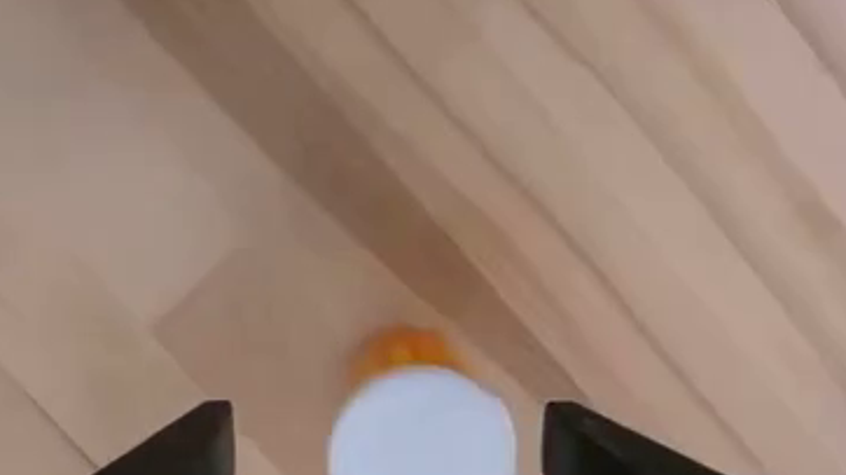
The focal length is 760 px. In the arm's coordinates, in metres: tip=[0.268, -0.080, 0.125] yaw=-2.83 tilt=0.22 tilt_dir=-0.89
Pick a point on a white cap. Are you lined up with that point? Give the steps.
White cap: pixel (421, 448)
Spot straight below the gripper: (394, 294)
Gap right in the image ≈ 0.007 m
Gap up in the image ≈ -0.026 m
Image right, in the arm's axes = (cos(yaw), sin(yaw)) = (cos(-2.83), sin(-2.83)) = (-0.952, -0.307)
Image up, in the arm's axes = (-sin(yaw), cos(yaw)) = (0.307, -0.952)
Move = gap right · image right + gap up · image up = 0.007 · (-0.952, -0.307) + (-0.026) · (0.307, -0.952) = (-0.015, 0.023) m
Goal = tip + move = (0.268, -0.080) + (-0.015, 0.023) = (0.253, -0.057) m
Distance to move = √((-0.015)² + 0.023²) = 0.027 m
Lined up (within 0.02 m)? 0.027 ≥ 0.02, so no
